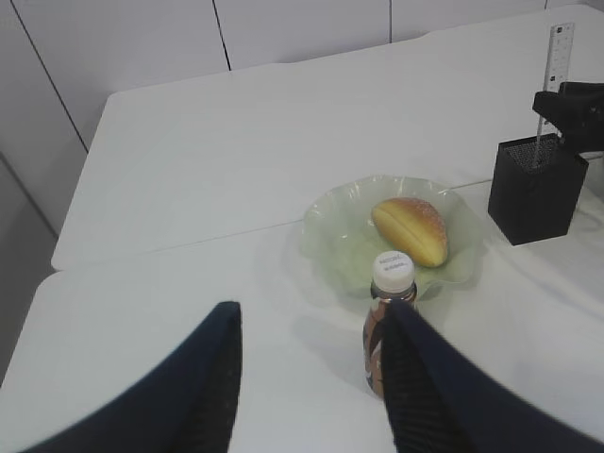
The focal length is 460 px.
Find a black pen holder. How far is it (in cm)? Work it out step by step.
Position in the image: (535, 191)
Edges: (528, 241), (546, 135)
Apparent size = sqrt((546 - 528)**2 + (241 - 135)**2) = 108 px
Actual size ~ 12.9 cm
Distance from the camera = focal length * actual size / apparent size = 460 * 12.9 / 108 = 54.9 cm
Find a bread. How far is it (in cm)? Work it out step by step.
Position in the image: (408, 222)
Edges: (385, 201), (447, 255)
Apparent size = sqrt((447 - 385)**2 + (255 - 201)**2) = 82 px
Actual size ~ 10.0 cm
Distance from the camera = focal length * actual size / apparent size = 460 * 10.0 / 82 = 56.1 cm
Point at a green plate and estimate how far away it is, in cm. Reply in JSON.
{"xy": [341, 240], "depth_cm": 60.7}
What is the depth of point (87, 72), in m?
1.078
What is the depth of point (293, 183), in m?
0.739
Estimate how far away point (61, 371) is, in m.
0.523
